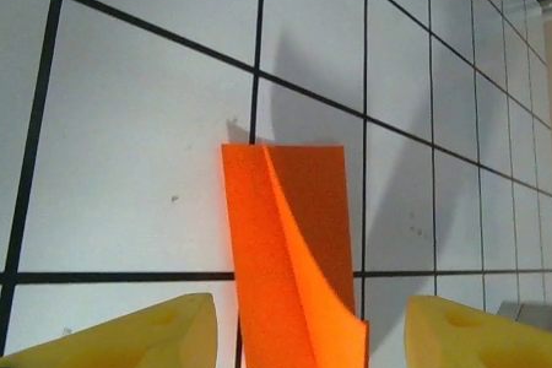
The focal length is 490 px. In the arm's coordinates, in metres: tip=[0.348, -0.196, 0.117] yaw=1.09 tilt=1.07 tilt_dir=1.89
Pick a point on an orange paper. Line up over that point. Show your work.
Orange paper: at (302, 335)
Spot straight below the gripper: (53, 288)
Offset right in the image ≈ 0.126 m
Offset up in the image ≈ -0.030 m
Image right, in the arm's axes = (cos(yaw), sin(yaw)) = (cos(1.09), sin(1.09)) = (0.462, 0.887)
Image up, in the arm's axes = (-sin(yaw), cos(yaw)) = (-0.887, 0.462)
Move = offset right × image right + offset up × image up = 0.126 × (0.462, 0.887) + (-0.030) × (-0.887, 0.462) = (0.085, 0.098) m
Target = tip + move = (0.348, -0.196) + (0.085, 0.098) = (0.433, -0.098) m
Length of the move = √(0.085² + 0.098²) = 0.130 m
Lined up to begin with (within 0.02 m)? 0.130 ≥ 0.02, so no
